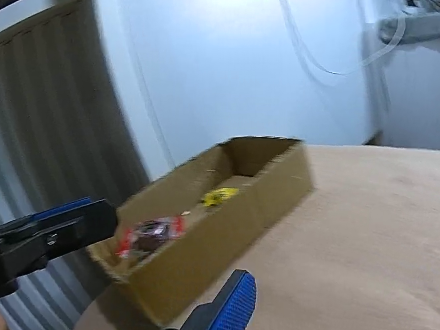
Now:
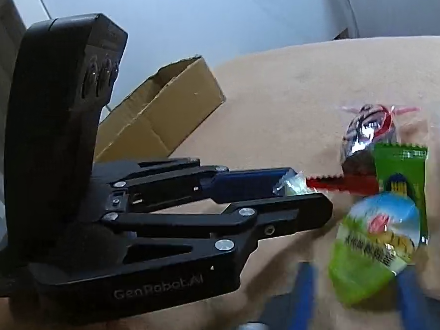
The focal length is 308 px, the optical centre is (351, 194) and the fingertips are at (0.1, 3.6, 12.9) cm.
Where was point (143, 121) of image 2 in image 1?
[248, 194]
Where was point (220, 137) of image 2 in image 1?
[340, 230]
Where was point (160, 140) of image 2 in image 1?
[255, 216]
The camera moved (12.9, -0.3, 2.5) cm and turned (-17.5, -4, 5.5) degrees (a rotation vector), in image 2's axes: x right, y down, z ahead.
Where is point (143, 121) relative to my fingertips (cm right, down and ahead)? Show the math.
Same point in image 1: (248, 194)
Lens distortion: too large to triangulate
Depth by eye ≈ 25.1 cm
Right of the camera ≈ -21.0 cm
Down from the camera ≈ -7.4 cm
Offset = (right, down, depth) − fingertips = (-21.0, -7.4, 25.1) − (0.1, 3.6, 12.9) = (-21.1, -11.0, 12.2) cm
If I closed now, would that point be between the fingertips? no
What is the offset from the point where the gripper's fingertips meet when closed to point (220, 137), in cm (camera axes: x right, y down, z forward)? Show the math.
Same point in image 1: (340, 230)
Lens distortion: significant, but it mostly cancels in the depth
Corrected for the turn = (340, 230) rotated by (17.5, 4, -5.5) degrees = (361, 135)
Shift in x = 361 − 220 = 141 px
Pixels from centre = 361 − 351 = 10 px
Depth = (focal length × move right − pixels from centre × move ahead) / shift = (308 × 12.9 − 10 × 2.5) / 141 = (3973.2 − 25) / 141 = 3948.2 / 141 = 28.0 cm
Right of the camera ≈ -12.8 cm
Down from the camera ≈ -5.6 cm
Offset = (right, down, depth) − fingertips = (-12.8, -5.6, 28.0) − (0.1, 3.6, 12.9) = (-12.9, -9.2, 15.1) cm
If I closed now, would that point be between the fingertips? no
